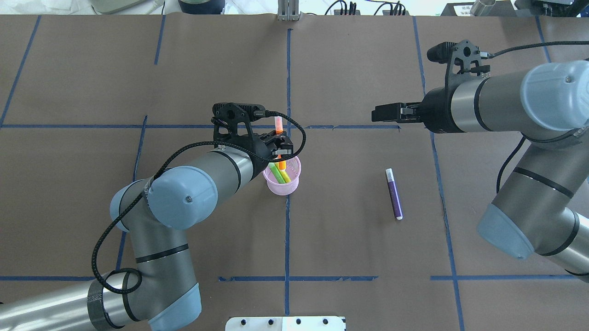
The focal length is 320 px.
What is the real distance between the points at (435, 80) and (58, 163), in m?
1.082
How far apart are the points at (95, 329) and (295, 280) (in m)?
0.420
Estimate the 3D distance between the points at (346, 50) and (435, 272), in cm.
67.4
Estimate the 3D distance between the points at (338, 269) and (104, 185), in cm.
63.0
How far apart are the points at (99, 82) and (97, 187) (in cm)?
32.7
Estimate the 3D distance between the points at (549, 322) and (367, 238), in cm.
44.1
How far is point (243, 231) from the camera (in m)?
0.795
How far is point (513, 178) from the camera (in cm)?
44.6
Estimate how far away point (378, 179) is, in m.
0.848
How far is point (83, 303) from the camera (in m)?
0.440
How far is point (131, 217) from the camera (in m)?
0.456
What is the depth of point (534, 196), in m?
0.416
